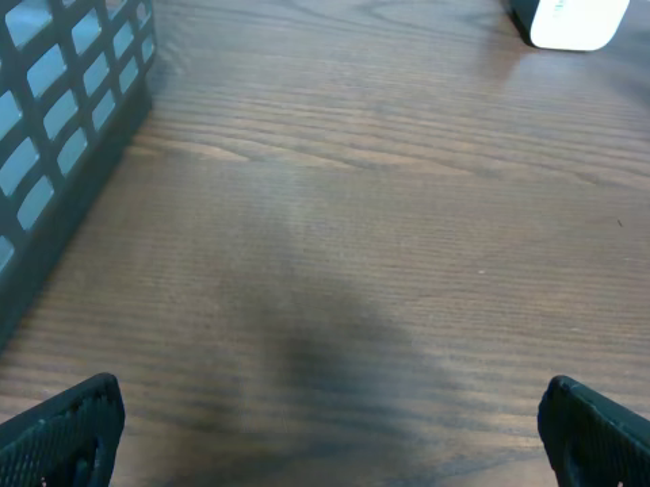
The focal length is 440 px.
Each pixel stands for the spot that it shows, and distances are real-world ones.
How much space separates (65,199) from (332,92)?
8.52 inches

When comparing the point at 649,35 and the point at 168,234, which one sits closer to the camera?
the point at 168,234

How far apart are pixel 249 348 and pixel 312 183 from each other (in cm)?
12.1

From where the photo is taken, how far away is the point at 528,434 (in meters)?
0.203

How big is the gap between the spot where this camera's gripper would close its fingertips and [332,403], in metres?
0.117

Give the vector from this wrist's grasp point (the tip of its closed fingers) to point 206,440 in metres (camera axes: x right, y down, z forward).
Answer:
(-0.051, 0.052, 0.096)

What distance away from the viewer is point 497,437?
0.201 m

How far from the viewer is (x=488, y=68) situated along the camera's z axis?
0.401m

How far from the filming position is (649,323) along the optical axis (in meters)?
0.246

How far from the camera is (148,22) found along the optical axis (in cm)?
28.0

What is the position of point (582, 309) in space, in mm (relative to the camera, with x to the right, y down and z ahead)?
(147, 38, 249)

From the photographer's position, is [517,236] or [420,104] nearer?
[517,236]

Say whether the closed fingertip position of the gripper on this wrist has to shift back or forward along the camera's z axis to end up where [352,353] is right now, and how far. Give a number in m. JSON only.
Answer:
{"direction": "forward", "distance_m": 0.126}

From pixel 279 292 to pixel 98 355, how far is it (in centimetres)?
9.3

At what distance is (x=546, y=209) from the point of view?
295 mm

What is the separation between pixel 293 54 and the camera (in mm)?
388

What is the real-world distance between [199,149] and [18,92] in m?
0.139

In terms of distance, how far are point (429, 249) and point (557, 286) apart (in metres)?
0.077

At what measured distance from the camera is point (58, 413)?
79mm

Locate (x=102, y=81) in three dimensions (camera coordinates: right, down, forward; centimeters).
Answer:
(-11.8, -8.6, 23.3)

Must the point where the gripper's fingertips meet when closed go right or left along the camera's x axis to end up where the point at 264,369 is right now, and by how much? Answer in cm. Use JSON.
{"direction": "left", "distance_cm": 2.9}

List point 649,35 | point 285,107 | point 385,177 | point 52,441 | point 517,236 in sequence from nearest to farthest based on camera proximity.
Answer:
point 52,441
point 517,236
point 385,177
point 285,107
point 649,35

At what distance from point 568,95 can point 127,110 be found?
35.9 centimetres

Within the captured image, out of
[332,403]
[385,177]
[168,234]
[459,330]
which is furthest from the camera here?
[385,177]

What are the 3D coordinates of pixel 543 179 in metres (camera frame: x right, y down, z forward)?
(0.157, -0.046, 0.314)

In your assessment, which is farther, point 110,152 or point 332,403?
point 110,152

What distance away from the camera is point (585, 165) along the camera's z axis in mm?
327
